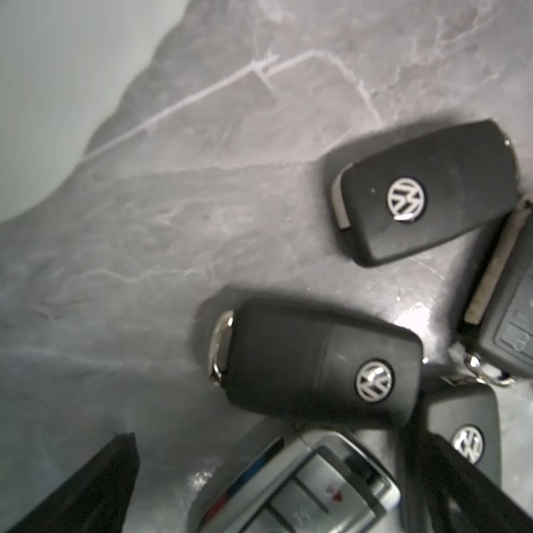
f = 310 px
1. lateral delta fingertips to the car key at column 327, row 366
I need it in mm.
My estimate is 13 millimeters to the right.
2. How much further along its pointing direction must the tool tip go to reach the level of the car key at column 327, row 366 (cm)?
Still 1.0 centimeters.
